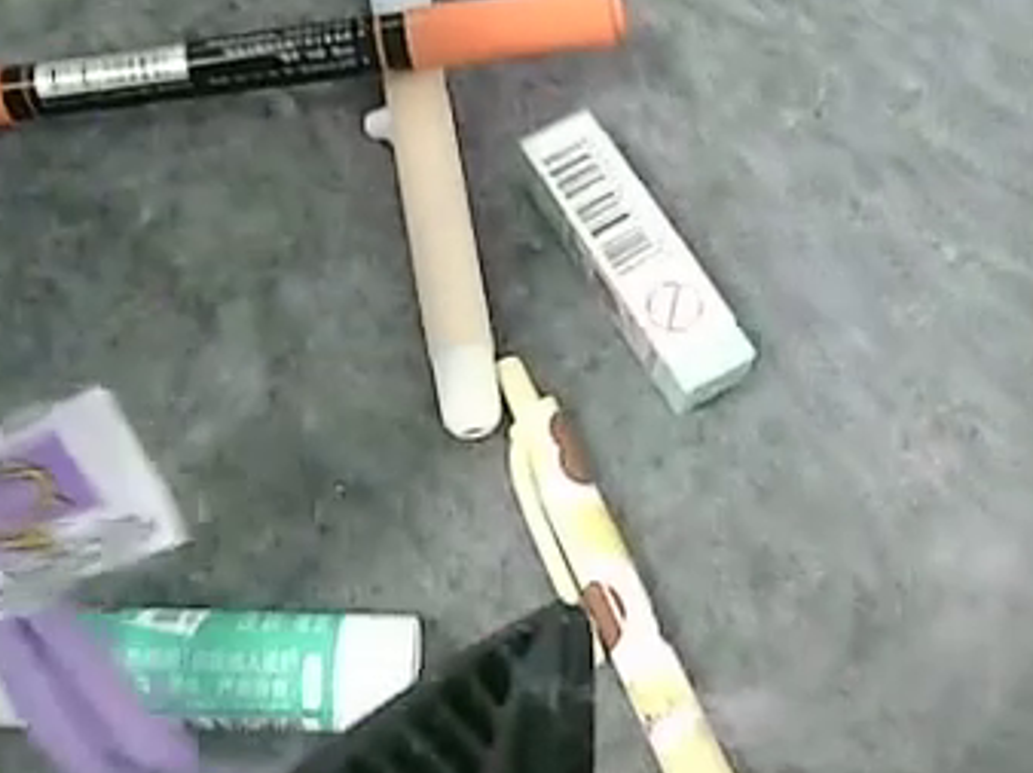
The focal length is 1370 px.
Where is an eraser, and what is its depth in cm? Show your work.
Location: (634, 261)
Edge pixels: (552, 123), (723, 394)
Apparent size = √((723 − 552)² + (394 − 123)²) = 320 px
Physical size ≈ 6.4 cm
Depth = focal length × physical size / apparent size = 1370 × 6.4 / 320 = 27.4 cm
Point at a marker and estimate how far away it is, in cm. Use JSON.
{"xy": [246, 56], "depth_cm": 26.5}
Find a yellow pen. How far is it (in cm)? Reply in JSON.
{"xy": [661, 734], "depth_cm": 23.8}
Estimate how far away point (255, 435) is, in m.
0.256
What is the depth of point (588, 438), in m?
0.266
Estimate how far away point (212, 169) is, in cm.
27.3
